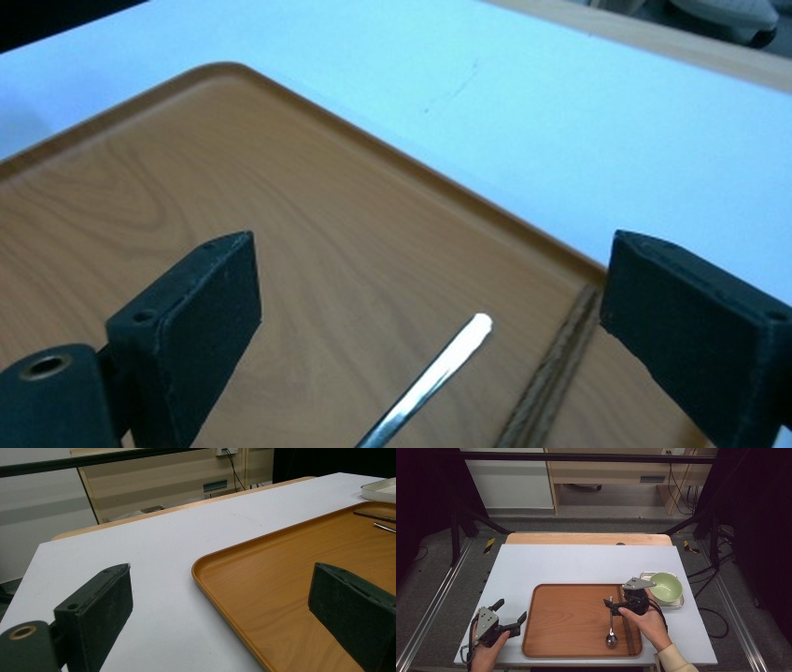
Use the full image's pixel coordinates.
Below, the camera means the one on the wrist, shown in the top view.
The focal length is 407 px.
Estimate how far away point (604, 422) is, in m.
0.153
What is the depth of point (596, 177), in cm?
23.6
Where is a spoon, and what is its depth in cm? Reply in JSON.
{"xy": [425, 383], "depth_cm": 16.6}
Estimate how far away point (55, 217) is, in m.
0.238
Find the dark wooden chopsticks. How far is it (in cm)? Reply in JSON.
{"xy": [550, 379], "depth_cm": 16.3}
